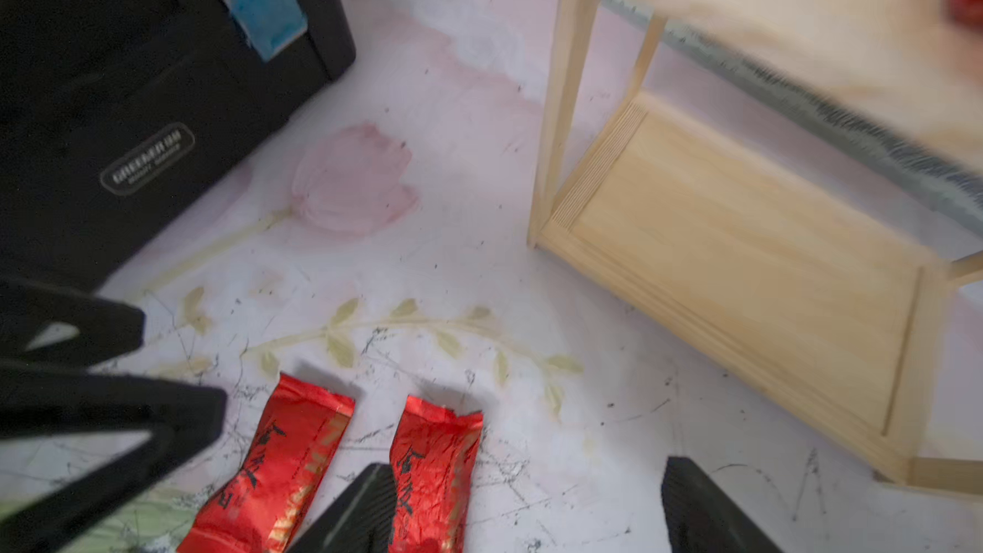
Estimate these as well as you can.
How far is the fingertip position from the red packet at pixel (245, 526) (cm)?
Something like 22.6 cm.

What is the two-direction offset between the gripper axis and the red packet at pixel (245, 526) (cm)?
Move 16.7 cm left and 13.7 cm down.

